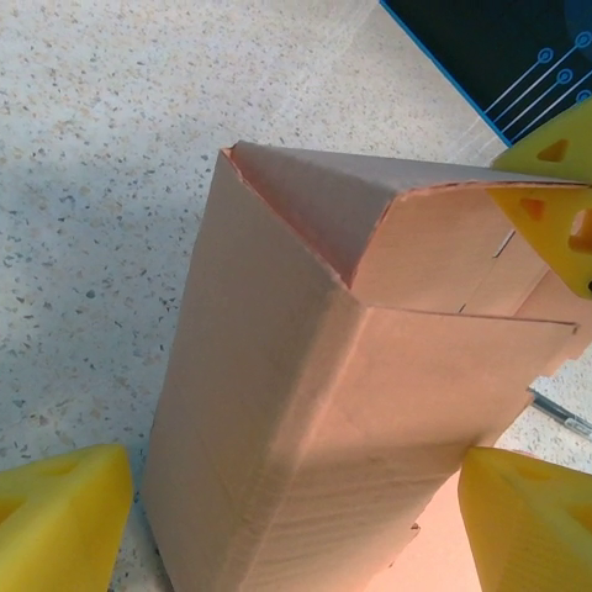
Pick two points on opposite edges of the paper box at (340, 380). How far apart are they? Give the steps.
Actual size ≈ 7.8 cm
Endpoints: (169, 362), (528, 401)
Size in pixels = √((528 - 169)² + (401 - 362)²) = 361 px
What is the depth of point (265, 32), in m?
0.38
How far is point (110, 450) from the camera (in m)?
0.09
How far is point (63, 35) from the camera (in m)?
0.24
